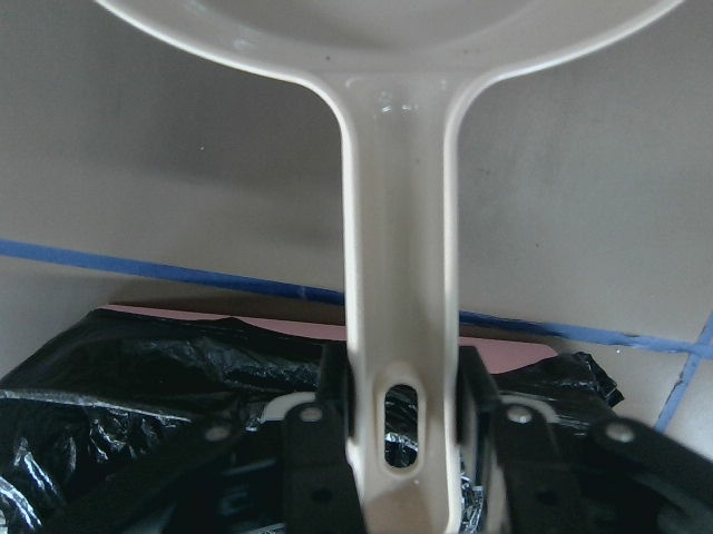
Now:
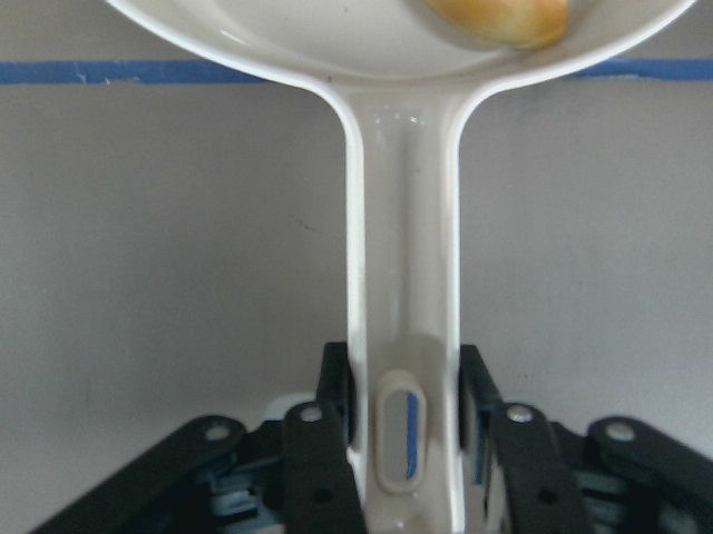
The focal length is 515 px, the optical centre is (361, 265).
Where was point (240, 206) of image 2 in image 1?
out of view
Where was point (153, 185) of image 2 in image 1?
out of view
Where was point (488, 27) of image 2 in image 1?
out of view
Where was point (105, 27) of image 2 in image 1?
out of view
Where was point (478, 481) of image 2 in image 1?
on the gripper
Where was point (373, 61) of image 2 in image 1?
out of view
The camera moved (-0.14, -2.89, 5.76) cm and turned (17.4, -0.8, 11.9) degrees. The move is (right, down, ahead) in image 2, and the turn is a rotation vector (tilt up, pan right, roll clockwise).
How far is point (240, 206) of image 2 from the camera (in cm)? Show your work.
Same point in image 1: out of view, so can't triangulate
Depth ≈ 23.2 cm
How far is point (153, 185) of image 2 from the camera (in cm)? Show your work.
Same point in image 1: out of view, so can't triangulate
Depth ≈ 22.7 cm
